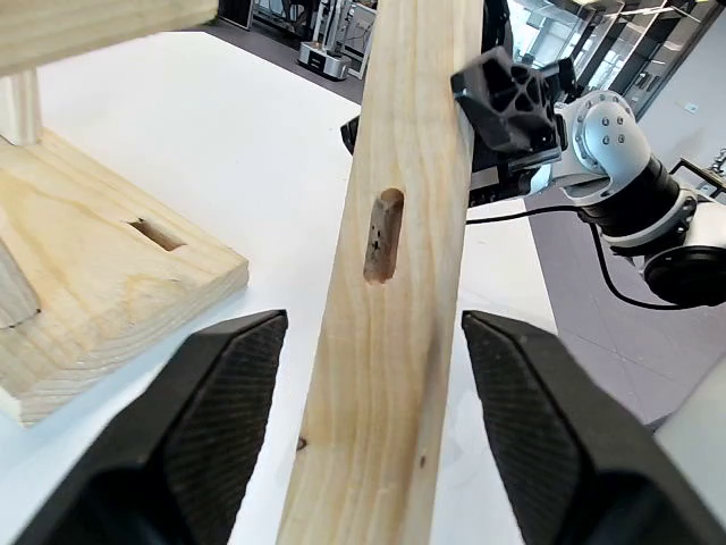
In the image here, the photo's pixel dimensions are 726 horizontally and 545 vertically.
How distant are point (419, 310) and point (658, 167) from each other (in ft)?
0.923

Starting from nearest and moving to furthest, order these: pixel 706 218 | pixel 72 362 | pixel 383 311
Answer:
1. pixel 383 311
2. pixel 72 362
3. pixel 706 218

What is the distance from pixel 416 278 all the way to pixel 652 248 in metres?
0.291

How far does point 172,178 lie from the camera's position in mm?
301

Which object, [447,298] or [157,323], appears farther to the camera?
[157,323]

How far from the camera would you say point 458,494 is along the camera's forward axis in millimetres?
190

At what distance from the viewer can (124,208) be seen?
223 millimetres

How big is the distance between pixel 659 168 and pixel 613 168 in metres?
0.045

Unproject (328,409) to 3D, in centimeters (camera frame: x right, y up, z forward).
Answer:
(-1.2, -3.3, 10.1)

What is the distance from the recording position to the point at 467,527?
0.587 ft

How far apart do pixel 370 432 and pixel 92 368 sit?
0.141m

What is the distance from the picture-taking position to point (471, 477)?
0.200m

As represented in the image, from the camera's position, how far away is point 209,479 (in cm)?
6.1

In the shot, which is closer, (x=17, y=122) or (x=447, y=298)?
(x=447, y=298)

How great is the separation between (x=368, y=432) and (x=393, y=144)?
90 mm

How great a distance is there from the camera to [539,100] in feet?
0.486

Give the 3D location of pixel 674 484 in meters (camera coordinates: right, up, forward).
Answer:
(0.040, -0.024, 0.044)

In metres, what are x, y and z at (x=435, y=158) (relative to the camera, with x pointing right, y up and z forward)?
(0.021, 0.046, 0.113)

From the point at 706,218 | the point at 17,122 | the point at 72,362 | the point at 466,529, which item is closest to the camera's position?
the point at 72,362

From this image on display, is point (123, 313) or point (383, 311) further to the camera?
point (123, 313)

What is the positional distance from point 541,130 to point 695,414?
171mm

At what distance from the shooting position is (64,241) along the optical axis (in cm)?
18.8

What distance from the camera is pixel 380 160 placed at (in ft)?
0.364
